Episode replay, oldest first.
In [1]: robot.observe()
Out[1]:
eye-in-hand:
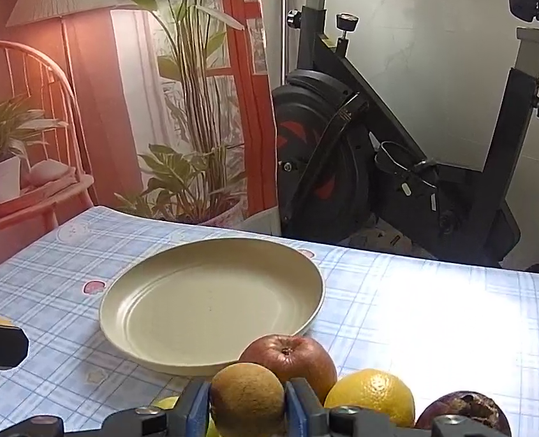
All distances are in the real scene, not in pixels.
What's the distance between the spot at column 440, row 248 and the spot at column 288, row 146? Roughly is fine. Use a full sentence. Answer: The spot at column 440, row 248 and the spot at column 288, row 146 are 52 centimetres apart.
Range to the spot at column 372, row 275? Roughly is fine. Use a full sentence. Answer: From the lens, the spot at column 372, row 275 is about 45 centimetres away.
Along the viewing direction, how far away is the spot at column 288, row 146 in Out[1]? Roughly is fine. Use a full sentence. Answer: Looking through the camera, the spot at column 288, row 146 in Out[1] is about 136 centimetres away.
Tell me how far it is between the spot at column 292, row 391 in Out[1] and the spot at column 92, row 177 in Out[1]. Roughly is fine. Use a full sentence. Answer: A string stretched from the spot at column 292, row 391 in Out[1] to the spot at column 92, row 177 in Out[1] would measure 96 centimetres.
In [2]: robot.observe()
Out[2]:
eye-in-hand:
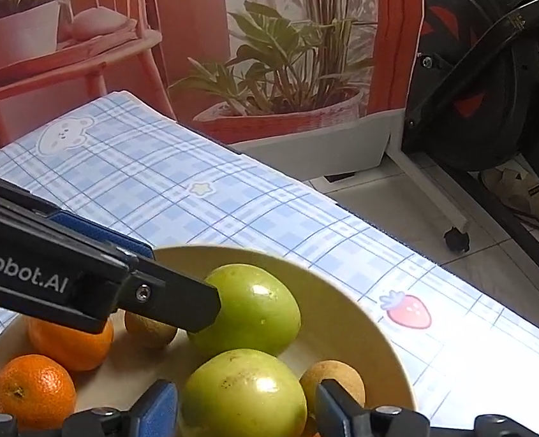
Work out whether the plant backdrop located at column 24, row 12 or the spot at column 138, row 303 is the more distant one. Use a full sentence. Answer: Ranking the plant backdrop located at column 24, row 12 and the spot at column 138, row 303 by depth, the farther comes out as the plant backdrop located at column 24, row 12.
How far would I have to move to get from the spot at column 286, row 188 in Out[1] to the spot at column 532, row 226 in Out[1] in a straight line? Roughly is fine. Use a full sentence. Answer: In the real scene, the spot at column 286, row 188 in Out[1] and the spot at column 532, row 226 in Out[1] are separated by 72 centimetres, point to point.
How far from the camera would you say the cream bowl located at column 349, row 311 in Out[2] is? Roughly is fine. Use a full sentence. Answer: The cream bowl located at column 349, row 311 in Out[2] appears at a camera distance of 20 centimetres.
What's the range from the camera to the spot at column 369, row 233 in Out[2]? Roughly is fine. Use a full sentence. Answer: The spot at column 369, row 233 in Out[2] appears at a camera distance of 30 centimetres.
